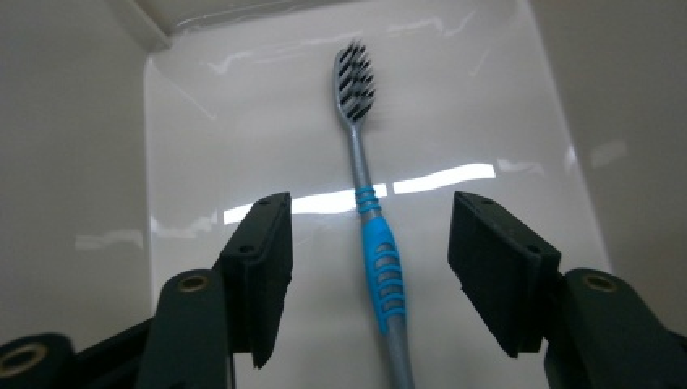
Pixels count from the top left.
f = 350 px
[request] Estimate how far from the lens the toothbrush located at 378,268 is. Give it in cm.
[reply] 12.0
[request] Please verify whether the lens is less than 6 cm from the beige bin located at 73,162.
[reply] No
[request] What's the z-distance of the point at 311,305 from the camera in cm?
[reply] 13.2
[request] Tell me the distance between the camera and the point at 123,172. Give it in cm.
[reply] 13.4
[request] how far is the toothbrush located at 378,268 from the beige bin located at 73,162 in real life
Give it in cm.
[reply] 10.5
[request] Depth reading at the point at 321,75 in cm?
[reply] 14.9
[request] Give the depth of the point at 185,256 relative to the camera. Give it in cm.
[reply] 13.9
